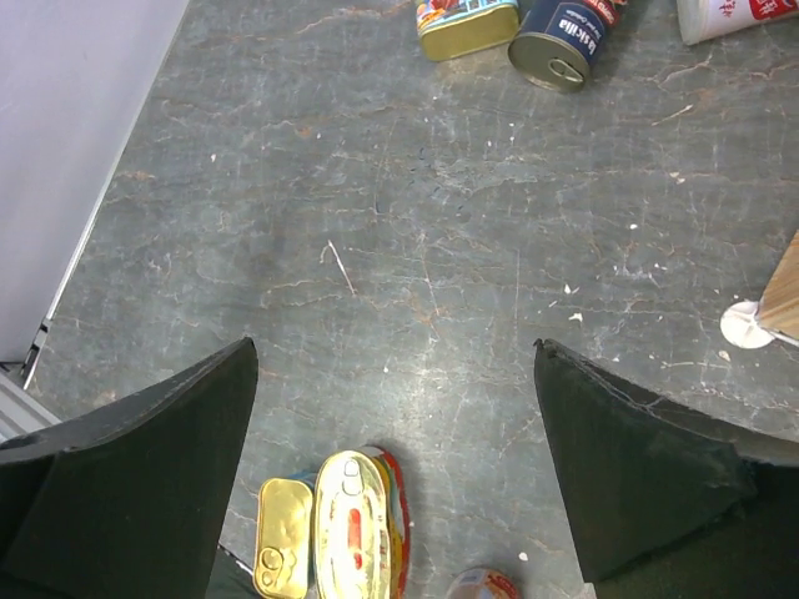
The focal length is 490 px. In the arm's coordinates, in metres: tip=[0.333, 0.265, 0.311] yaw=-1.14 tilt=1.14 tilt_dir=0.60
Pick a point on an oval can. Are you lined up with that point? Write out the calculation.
Oval can: at (478, 577)
Going straight down, the gripper lands at: (514, 391)
Gap right in the picture ≈ -0.031 m
Gap up in the picture ≈ -0.145 m
Picture right, in the arm's axes = (cos(yaw), sin(yaw)) = (cos(-1.14), sin(-1.14)) = (0.418, -0.909)
Picture up, in the arm's axes = (-sin(yaw), cos(yaw)) = (0.909, 0.418)
Move = gap right × picture right + gap up × picture up = -0.031 × (0.418, -0.909) + (-0.145) × (0.909, 0.418) = (-0.145, -0.032) m
Goal = tip + move = (0.333, 0.265) + (-0.145, -0.032) = (0.188, 0.233) m
Length of the move = √((-0.145)² + (-0.032)²) = 0.148 m
Lined up (within 0.02 m)? 0.148 ≥ 0.02, so no
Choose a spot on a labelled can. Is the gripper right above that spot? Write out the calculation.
Labelled can: at (453, 28)
Going straight down, the gripper lands at: (514, 391)
Gap right in the picture ≈ -0.031 m
Gap up in the picture ≈ 0.331 m
Picture right, in the arm's axes = (cos(yaw), sin(yaw)) = (cos(-1.14), sin(-1.14)) = (0.418, -0.909)
Picture up, in the arm's axes = (-sin(yaw), cos(yaw)) = (0.909, 0.418)
Move = gap right × picture right + gap up × picture up = -0.031 × (0.418, -0.909) + 0.331 × (0.909, 0.418) = (0.288, 0.167) m
Goal = tip + move = (0.333, 0.265) + (0.288, 0.167) = (0.621, 0.432) m
Length of the move = √(0.288² + 0.167²) = 0.333 m
Lined up (within 0.02 m)? 0.333 ≥ 0.02, so no
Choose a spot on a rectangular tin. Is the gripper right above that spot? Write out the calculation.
Rectangular tin: at (281, 564)
Going straight down, the gripper lands at: (514, 391)
Gap right in the picture ≈ -0.198 m
Gap up in the picture ≈ -0.147 m
Picture right, in the arm's axes = (cos(yaw), sin(yaw)) = (cos(-1.14), sin(-1.14)) = (0.418, -0.909)
Picture up, in the arm's axes = (-sin(yaw), cos(yaw)) = (0.909, 0.418)
Move = gap right × picture right + gap up × picture up = -0.198 × (0.418, -0.909) + (-0.147) × (0.909, 0.418) = (-0.216, 0.119) m
Goal = tip + move = (0.333, 0.265) + (-0.216, 0.119) = (0.117, 0.384) m
Length of the move = √((-0.216)² + 0.119²) = 0.247 m
Lined up (within 0.02 m)? 0.247 ≥ 0.02, so no
